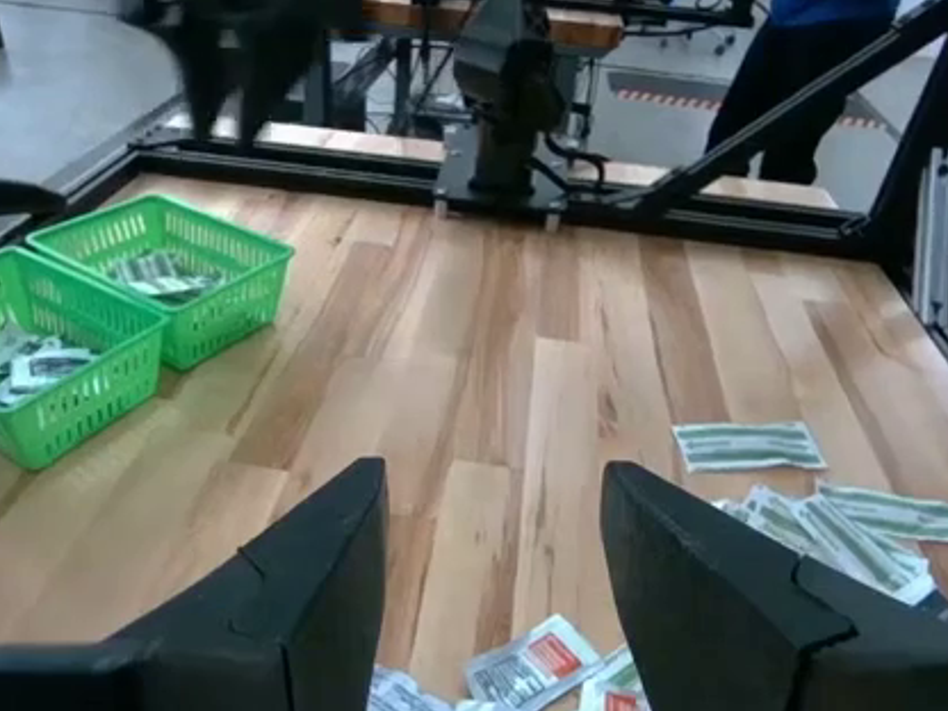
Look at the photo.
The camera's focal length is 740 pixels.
With 12 o'clock as straight ahead, which is closer to the direction of the green-and-white strip packet @ <721, 447> for a viewer in front of the camera looking back at it: 9 o'clock or 3 o'clock?
=> 9 o'clock
With image x growing to the right, if the target is the white packet @ <522, 673> and the gripper is at the green-and-white strip packet @ <721, 447>, is the error (target x minus gripper x) negative or positive?
=> negative
